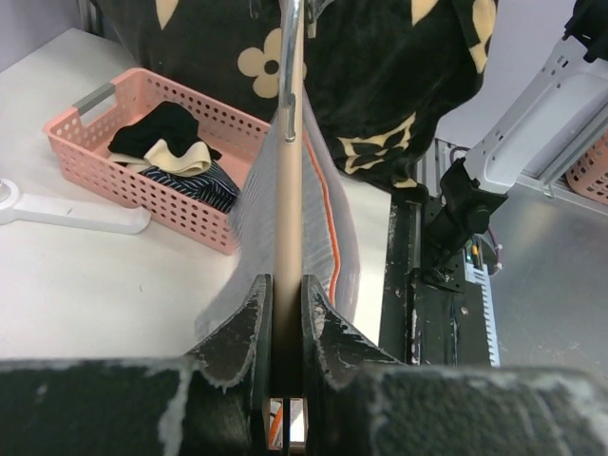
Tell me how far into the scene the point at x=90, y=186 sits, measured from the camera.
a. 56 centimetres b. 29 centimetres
a

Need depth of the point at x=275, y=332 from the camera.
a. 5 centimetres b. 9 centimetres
b

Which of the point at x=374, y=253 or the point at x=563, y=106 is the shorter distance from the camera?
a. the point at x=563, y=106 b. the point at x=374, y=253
a

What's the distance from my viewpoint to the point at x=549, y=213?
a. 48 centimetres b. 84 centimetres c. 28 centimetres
b

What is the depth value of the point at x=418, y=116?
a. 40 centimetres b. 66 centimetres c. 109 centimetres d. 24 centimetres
b

